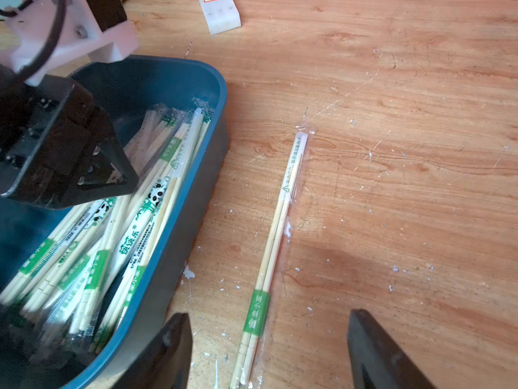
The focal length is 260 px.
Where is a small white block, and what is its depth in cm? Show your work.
Location: (217, 3)
Endpoints: (203, 13), (234, 3)
Apparent size = √((234 − 203)² + (13 − 3)²) = 33 px
True size ≈ 4.7 cm
Distance = focal length × true size ÷ apparent size = 260 × 4.7 ÷ 33 = 37.0 cm
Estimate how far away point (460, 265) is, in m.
0.195
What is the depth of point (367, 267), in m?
0.200
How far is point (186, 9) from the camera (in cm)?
42.4
